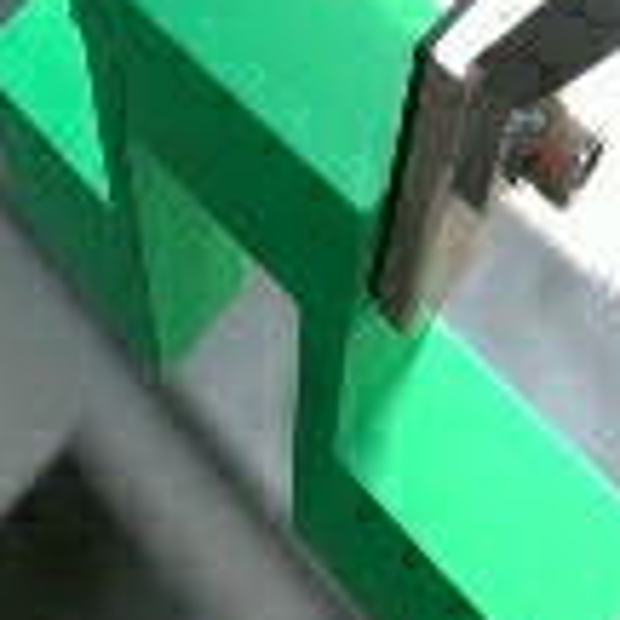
### What is the depth value of the surface at (312, 117)? Give it in m.
About 0.128 meters

### Relative to the surface at (473, 88), how far back does the surface at (370, 123) sit? Give it in m.
About 0.022 meters

### what is distance of the surface at (341, 358) to the camera
Give it in m.
About 0.147 meters

